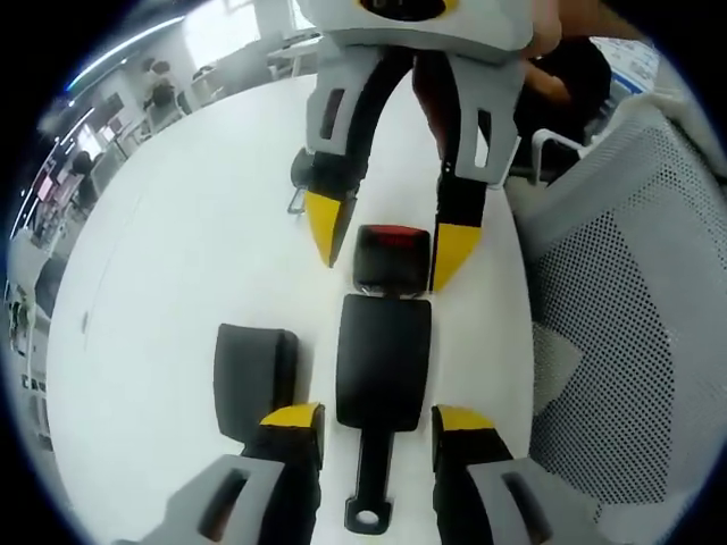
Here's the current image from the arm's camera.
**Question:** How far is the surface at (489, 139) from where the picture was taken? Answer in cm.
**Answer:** 8.7 cm.

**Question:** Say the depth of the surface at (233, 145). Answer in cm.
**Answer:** 26.6 cm.

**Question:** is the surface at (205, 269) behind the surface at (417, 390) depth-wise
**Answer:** Yes.

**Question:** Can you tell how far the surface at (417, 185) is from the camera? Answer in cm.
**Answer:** 21.1 cm.

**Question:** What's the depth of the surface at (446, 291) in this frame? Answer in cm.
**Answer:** 16.7 cm.

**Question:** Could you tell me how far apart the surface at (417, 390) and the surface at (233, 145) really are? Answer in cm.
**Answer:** 38.1 cm.

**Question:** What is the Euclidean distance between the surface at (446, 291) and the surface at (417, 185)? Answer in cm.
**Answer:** 10.9 cm.

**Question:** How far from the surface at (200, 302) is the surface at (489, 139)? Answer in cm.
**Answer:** 23.0 cm.

